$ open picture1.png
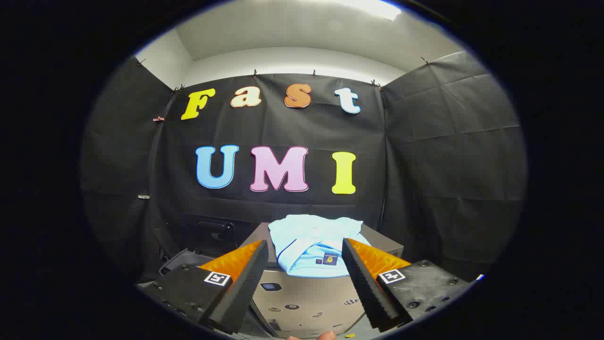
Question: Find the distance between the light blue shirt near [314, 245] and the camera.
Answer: That's 302 mm.

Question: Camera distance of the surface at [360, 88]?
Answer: 1119 mm.

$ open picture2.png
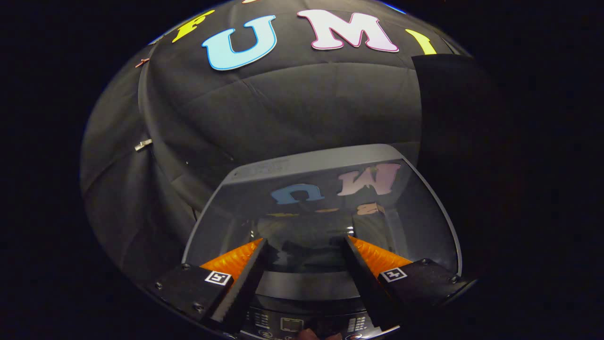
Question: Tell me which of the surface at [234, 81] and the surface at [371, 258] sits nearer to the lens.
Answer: It looks like the surface at [371, 258] is nearer.

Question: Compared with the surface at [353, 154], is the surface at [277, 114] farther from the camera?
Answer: Yes

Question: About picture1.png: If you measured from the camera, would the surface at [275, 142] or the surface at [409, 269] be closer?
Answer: The surface at [409, 269], by the look of it.

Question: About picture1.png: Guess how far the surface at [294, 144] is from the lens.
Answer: It's 996 mm away.

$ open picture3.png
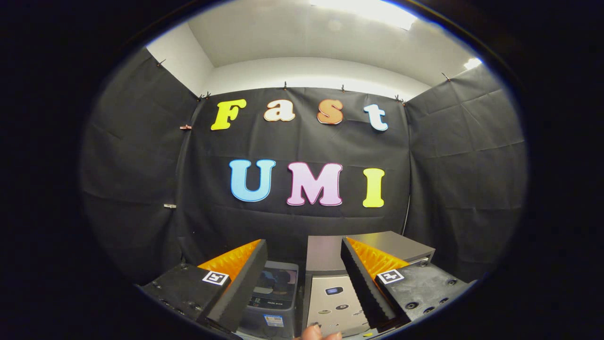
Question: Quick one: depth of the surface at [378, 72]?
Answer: 1278 mm or so.

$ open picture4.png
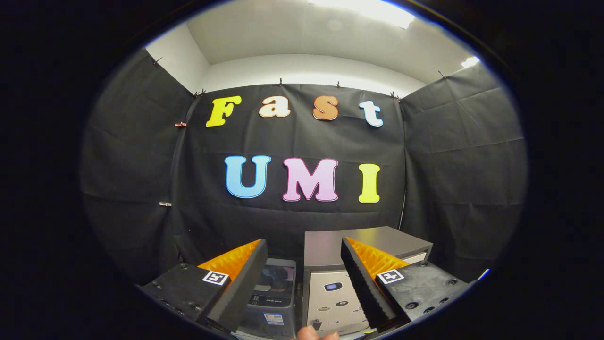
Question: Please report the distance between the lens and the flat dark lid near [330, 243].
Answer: I'd say 481 mm.

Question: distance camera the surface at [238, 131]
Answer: Roughly 1039 mm from the viewpoint.

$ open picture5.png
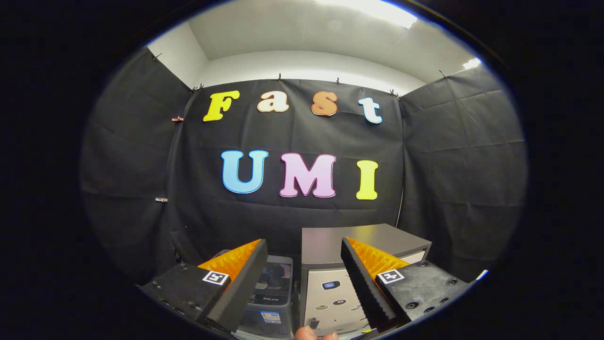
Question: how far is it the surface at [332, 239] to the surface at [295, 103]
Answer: 1090 mm or so.

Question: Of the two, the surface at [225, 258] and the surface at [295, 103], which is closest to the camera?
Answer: the surface at [225, 258]

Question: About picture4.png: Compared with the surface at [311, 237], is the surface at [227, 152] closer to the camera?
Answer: No

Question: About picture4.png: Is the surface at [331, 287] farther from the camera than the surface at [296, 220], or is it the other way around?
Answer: Probably the surface at [296, 220].

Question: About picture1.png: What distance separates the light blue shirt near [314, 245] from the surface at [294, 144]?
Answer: approx 812 mm

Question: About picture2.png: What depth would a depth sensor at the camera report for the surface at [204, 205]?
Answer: I'd estimate 727 mm.

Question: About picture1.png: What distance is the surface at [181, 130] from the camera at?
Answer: Its depth is about 875 mm.

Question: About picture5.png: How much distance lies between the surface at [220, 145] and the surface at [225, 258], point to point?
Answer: The distance is about 1088 mm.

